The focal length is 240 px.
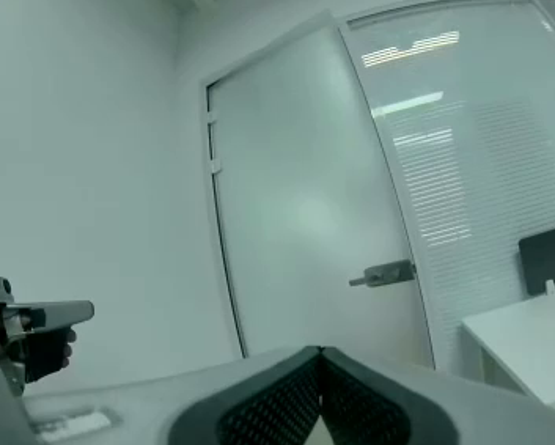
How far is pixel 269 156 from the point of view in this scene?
1.157 metres

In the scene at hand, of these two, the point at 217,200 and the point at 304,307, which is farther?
the point at 217,200

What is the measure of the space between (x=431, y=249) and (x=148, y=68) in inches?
76.14

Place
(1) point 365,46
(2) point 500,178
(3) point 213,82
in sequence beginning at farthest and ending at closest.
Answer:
(3) point 213,82 → (1) point 365,46 → (2) point 500,178

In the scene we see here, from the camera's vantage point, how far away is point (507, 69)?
26.25 inches

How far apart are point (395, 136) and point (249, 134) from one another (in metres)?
0.739

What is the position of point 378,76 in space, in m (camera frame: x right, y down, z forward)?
(0.454, -0.709, 0.955)

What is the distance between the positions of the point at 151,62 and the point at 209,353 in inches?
72.38

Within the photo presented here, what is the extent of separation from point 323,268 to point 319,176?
403mm

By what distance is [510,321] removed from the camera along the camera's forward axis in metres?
0.498

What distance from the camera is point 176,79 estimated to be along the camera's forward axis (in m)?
1.575

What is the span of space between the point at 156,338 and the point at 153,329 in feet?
0.151

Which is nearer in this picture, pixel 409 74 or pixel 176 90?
pixel 409 74

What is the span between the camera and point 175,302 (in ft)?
3.835

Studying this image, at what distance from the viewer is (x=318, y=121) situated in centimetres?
105.8

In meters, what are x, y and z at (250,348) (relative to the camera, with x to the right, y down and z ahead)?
(-0.149, 0.624, 1.114)

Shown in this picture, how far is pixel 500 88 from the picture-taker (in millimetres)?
685

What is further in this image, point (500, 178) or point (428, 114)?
point (428, 114)

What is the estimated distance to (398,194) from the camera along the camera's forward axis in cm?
85.9

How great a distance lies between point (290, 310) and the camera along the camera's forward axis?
103.5 centimetres

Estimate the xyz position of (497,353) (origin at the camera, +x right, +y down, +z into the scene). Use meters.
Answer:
(0.537, 0.338, 0.388)

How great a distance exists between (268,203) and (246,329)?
0.631 m

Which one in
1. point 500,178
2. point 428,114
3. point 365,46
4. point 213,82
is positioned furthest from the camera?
point 213,82
